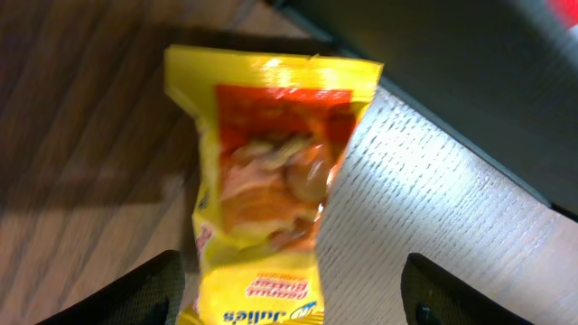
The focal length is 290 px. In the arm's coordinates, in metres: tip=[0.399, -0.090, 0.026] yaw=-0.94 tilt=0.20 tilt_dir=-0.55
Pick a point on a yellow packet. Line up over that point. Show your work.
Yellow packet: at (277, 105)
Going straight down, the gripper lands at: (286, 259)
Offset right in the image ≈ -0.001 m
Offset up in the image ≈ 0.050 m
Image right, in the arm's axes = (cos(yaw), sin(yaw)) = (cos(-0.94), sin(-0.94)) = (0.590, -0.808)
Image up, in the arm's axes = (-sin(yaw), cos(yaw)) = (0.808, 0.590)
Move = offset right · image right + offset up · image up = -0.001 · (0.590, -0.808) + 0.050 · (0.808, 0.590) = (0.040, 0.030) m
New position = tip + move = (0.399, -0.090) + (0.040, 0.030) = (0.439, -0.060) m
Length of the move = √(0.040² + 0.030²) = 0.050 m
Lined up to begin with (within 0.02 m)? 0.050 ≥ 0.02, so no
